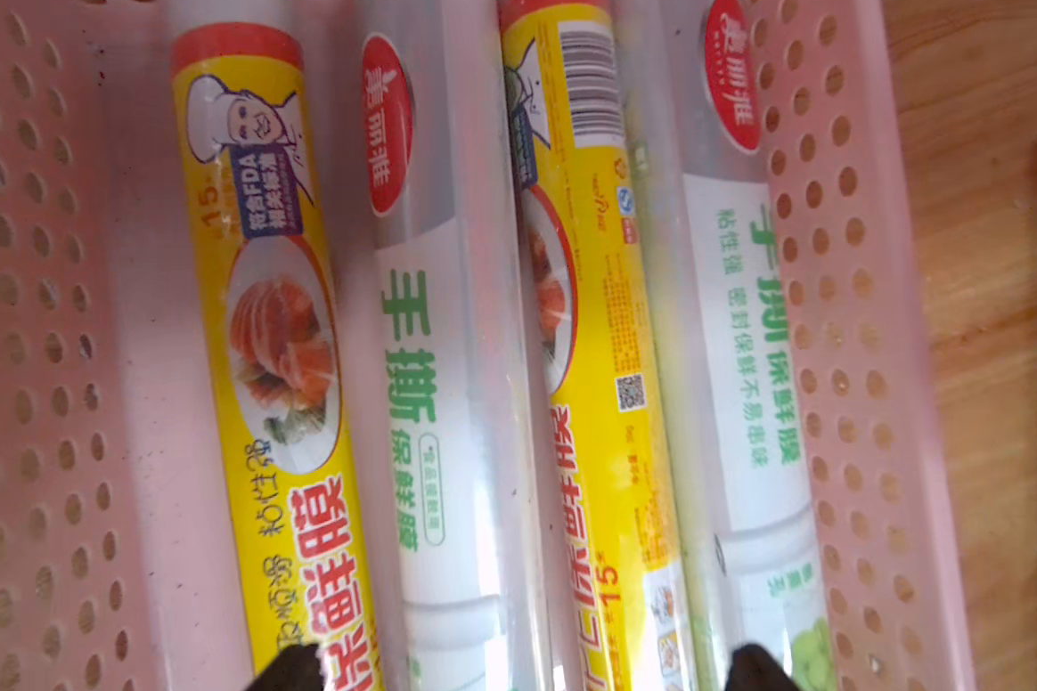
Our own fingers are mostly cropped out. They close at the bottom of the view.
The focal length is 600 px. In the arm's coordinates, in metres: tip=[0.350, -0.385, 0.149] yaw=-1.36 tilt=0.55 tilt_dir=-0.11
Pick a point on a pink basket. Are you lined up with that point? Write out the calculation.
Pink basket: pixel (2, 277)
Spot straight below the gripper: (460, 530)
Gap right in the picture ≈ -0.120 m
Gap up in the picture ≈ 0.068 m
Picture right, in the arm's axes = (cos(yaw), sin(yaw)) = (cos(-1.36), sin(-1.36)) = (0.209, -0.978)
Picture up, in the arm's axes = (-sin(yaw), cos(yaw)) = (0.978, 0.209)
Move = gap right × picture right + gap up × picture up = -0.120 × (0.209, -0.978) + 0.068 × (0.978, 0.209) = (0.041, 0.132) m
New position = tip + move = (0.350, -0.385) + (0.041, 0.132) = (0.391, -0.253) m
Distance to move = √(0.041² + 0.132²) = 0.138 m
Lined up (within 0.02 m)? 0.138 ≥ 0.02, so no
